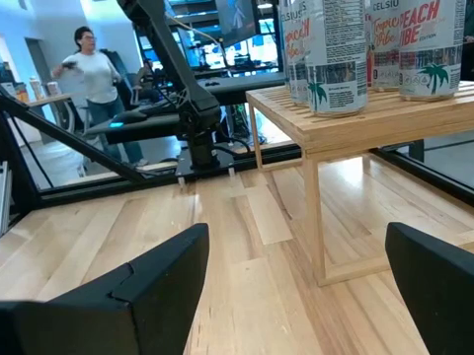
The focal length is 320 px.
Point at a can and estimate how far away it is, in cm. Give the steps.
Location: (433, 18)
Opposite edges: (400, 49), (461, 50)
Apparent span = sqrt((461 - 400)^2 + (50 - 49)^2) = 61 px
True span: about 5.5 cm
Depth = focal length * true span / apparent span = 320 * 5.5 / 61 = 28.9 cm
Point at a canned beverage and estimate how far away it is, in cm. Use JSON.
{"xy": [384, 14], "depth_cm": 36.7}
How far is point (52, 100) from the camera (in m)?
2.52
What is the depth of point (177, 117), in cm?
65.7
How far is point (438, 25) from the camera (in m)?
0.28
